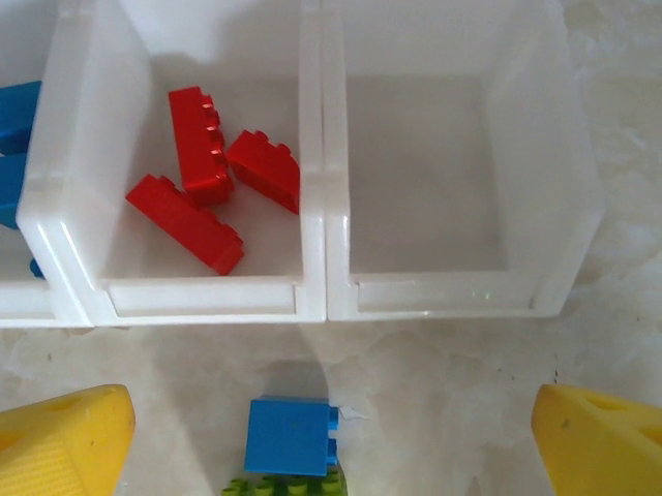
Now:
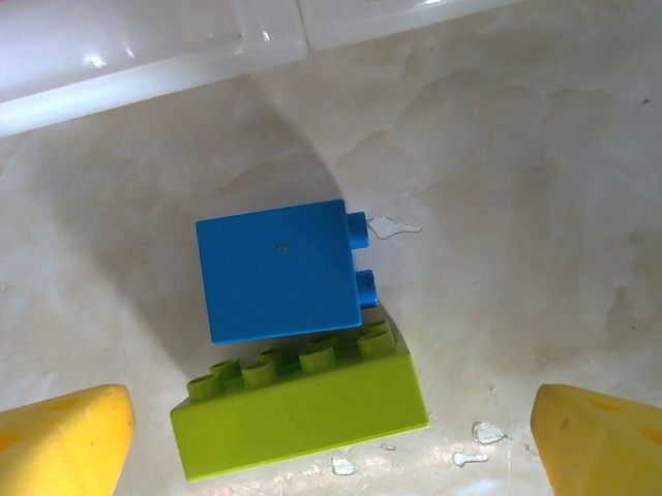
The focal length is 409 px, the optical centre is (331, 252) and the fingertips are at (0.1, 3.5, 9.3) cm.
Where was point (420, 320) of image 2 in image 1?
[359, 474]
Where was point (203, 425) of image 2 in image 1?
out of view
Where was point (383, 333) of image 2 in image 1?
[335, 481]
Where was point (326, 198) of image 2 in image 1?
[319, 395]
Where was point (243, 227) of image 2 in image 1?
[275, 408]
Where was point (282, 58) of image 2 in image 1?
[313, 320]
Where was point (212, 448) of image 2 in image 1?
out of view
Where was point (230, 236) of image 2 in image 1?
[267, 411]
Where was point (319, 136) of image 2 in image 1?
[322, 352]
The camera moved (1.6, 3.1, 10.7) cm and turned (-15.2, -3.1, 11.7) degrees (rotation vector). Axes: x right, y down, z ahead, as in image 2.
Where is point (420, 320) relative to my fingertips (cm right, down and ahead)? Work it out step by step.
Match in image 1: (359, 474)
Lens distortion: small, but the point shifts too little to triangulate reliably
Estimated depth: about 12.9 cm
Right of the camera = (x - centre x) * depth / focal length = (420 - 331) * 12.9 / 409 = 2.8 cm
Down from the camera = (y - centre y) * depth / focal length = (320 - 252) * 12.9 / 409 = 2.1 cm
Offset = (right, down, depth) - fingertips = (2.8, 2.1, 12.9) - (0.1, 3.5, 9.3) = (2.7, -1.4, 3.6) cm
Between the fingers? no
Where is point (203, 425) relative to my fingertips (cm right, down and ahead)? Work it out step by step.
Match in image 1: out of view, so can't triangulate
Estimated depth: about 10.3 cm
Right of the camera = (x - centre x) * depth / focal length = (203 - 331) * 10.3 / 409 = -3.2 cm
Down from the camera = (y - centre y) * depth / focal length = (425 - 252) * 10.3 / 409 = 4.4 cm
Offset = (right, down, depth) - fingertips = (-3.2, 4.4, 10.3) - (0.1, 3.5, 9.3) = (-3.3, 0.9, 1.0) cm
Between the fingers? maybe
